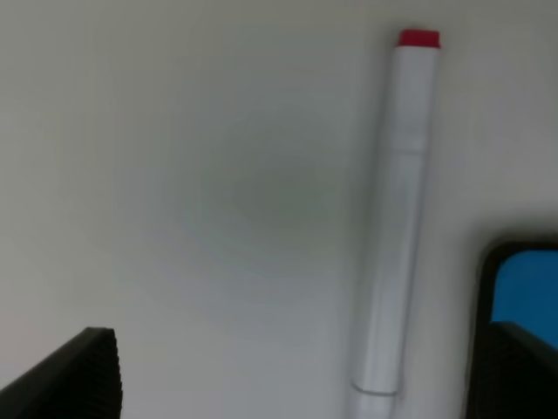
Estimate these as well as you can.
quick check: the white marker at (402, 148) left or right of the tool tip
The answer is right.
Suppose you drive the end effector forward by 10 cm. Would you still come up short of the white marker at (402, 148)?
no
